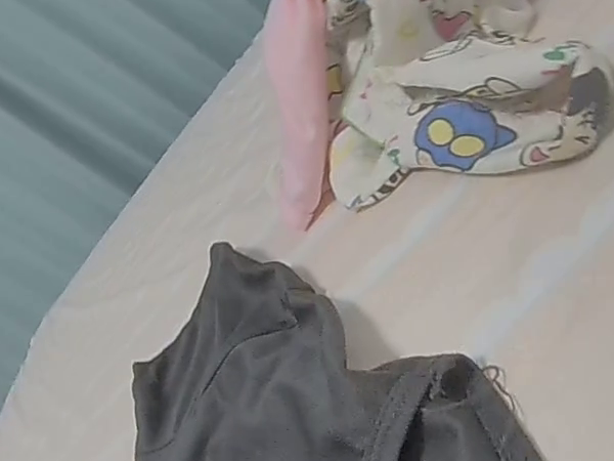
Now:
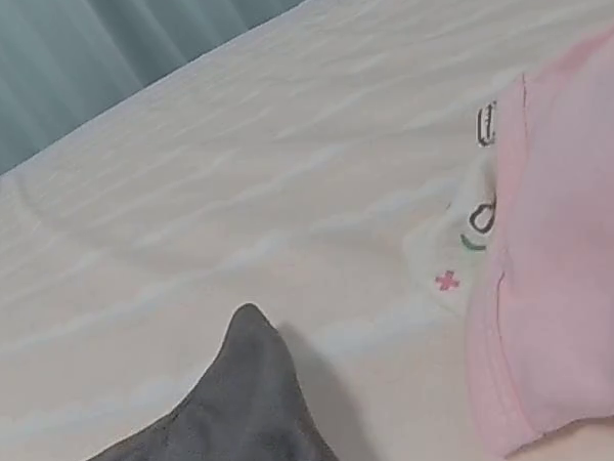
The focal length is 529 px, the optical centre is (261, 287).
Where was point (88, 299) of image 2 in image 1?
[149, 309]
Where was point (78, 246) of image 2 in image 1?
[132, 297]
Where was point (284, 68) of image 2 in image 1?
[217, 137]
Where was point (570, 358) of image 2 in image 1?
[294, 180]
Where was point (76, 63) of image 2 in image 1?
[70, 202]
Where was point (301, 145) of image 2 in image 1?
[231, 175]
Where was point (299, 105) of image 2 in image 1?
[228, 155]
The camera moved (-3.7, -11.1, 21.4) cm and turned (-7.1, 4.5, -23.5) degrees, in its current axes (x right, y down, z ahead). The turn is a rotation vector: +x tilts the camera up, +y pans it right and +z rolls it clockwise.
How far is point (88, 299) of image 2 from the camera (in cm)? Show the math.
In image 1: (149, 309)
Lens distortion: small
Corrected for the turn = (149, 309) rotated by (7.1, -4.5, 23.5) degrees = (119, 188)
Disparity in y = 188 − 299 = -111 px
Pixels from centre = 188 − 287 = -99 px
Depth = (focal length × move down − pixels from centre × move ahead) / disparity = (529 × (-11.1) − (-99) × 21.4) / (-111) = (-5871.9 − (-2118.6)) / (-111) = -3753.3 / (-111) = 33.8 cm
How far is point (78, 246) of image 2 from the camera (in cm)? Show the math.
In image 1: (132, 297)
Lens distortion: small
Corrected for the turn = (132, 297) rotated by (7.1, -4.5, 23.5) degrees = (107, 170)
Disparity in y = 170 − 246 = -76 px
Pixels from centre = 170 − 287 = -117 px
Depth = (focal length × move down − pixels from centre × move ahead) / disparity = (529 × (-11.1) − (-117) × 21.4) / (-76) = (-5871.9 − (-2503.8)) / (-76) = -3368.1 / (-76) = 44.3 cm
